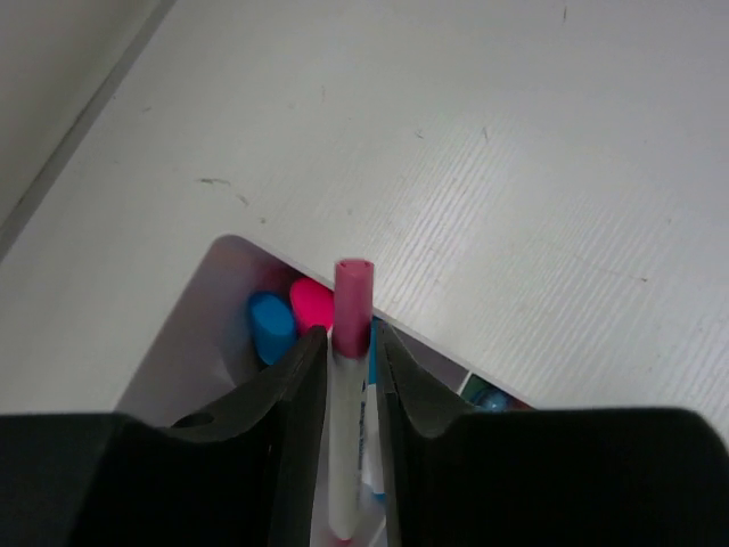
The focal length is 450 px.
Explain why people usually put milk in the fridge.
People keep milk in the fridge because the cold slows the growth of bacteria that make it spoil.
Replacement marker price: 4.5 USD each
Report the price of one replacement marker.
One replacement marker costs 4.5 USD.
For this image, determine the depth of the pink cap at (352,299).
About 134mm.
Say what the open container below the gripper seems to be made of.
The container seems to be made of plastic.
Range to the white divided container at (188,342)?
Around 169mm.
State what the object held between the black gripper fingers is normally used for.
It looks like a marker, which is normally used for writing or drawing.
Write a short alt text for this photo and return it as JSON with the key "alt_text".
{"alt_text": "A black robot gripper holds a white marker with a pinkish-red end above a container on a pale surface."}
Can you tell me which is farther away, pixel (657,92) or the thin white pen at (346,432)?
Pixel (657,92) is further.
